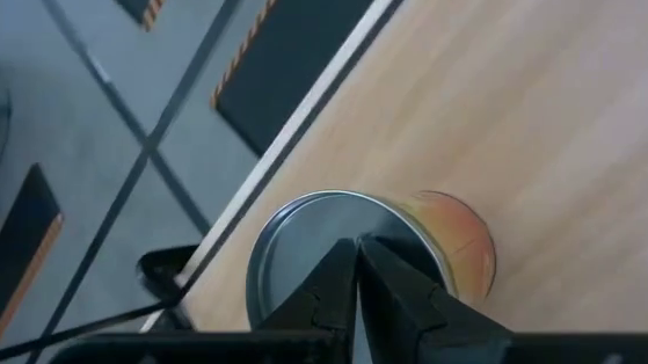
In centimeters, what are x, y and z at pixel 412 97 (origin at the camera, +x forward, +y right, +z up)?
(20.0, 4.7, 4.5)

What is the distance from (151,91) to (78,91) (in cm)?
57.4

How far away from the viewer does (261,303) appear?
0.13 m

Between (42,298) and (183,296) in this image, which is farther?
(42,298)

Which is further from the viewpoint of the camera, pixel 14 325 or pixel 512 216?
pixel 14 325

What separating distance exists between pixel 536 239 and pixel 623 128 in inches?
2.27

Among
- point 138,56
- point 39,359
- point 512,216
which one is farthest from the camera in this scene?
point 39,359

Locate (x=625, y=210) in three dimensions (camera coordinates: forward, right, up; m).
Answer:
(0.154, 0.125, -0.012)

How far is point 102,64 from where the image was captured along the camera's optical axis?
1.80 meters

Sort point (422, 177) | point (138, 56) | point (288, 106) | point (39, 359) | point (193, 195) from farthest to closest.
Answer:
point (39, 359), point (138, 56), point (193, 195), point (288, 106), point (422, 177)

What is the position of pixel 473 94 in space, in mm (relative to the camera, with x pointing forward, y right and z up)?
(184, 73, 43)

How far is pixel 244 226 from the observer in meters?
0.26

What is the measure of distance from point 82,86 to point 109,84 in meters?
0.23

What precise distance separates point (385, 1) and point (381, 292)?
0.20 metres

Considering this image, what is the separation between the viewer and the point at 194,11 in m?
1.51

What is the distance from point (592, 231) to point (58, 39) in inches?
99.18

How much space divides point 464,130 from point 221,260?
18.3 centimetres

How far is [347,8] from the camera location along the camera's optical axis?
116.6 centimetres

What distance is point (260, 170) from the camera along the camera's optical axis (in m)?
0.29

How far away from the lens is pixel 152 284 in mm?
309

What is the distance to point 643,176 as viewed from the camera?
0.15m

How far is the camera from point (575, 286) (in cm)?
16.2

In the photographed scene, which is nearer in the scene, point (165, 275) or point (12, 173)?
point (165, 275)
